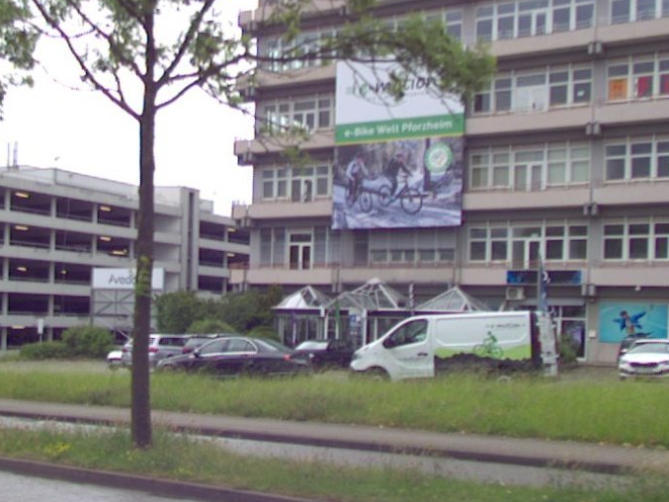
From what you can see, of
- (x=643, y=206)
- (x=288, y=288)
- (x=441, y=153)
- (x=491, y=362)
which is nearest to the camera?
(x=491, y=362)

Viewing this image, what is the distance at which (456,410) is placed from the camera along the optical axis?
18213 mm

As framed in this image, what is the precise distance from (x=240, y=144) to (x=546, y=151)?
19893 millimetres

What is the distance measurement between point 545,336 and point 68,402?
11.2m

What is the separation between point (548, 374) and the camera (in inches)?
820

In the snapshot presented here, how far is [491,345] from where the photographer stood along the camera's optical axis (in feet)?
76.8

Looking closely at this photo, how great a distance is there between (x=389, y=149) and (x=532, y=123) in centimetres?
838

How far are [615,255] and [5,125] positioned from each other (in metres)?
52.9

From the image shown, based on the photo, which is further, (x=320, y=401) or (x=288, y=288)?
(x=288, y=288)

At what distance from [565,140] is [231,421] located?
41882 millimetres

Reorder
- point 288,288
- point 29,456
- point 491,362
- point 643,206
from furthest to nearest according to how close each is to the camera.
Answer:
point 288,288 > point 643,206 > point 491,362 > point 29,456

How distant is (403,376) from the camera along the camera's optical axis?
24.2 meters

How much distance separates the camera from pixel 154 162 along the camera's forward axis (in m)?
12.0

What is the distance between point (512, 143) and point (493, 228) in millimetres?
4787

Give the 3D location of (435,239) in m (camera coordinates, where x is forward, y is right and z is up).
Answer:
(60.95, 5.85, 0.62)

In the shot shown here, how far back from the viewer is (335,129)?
6305 centimetres

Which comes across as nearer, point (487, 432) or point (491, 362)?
point (487, 432)

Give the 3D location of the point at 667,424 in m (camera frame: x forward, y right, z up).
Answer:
(16.13, 5.08, -2.65)

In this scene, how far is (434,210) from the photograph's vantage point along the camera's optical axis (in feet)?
196

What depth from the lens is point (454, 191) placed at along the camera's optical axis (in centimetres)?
5930

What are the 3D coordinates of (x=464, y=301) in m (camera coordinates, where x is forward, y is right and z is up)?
(55.91, 7.01, -2.78)

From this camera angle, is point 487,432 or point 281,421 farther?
point 281,421

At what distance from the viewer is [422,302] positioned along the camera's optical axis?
200ft
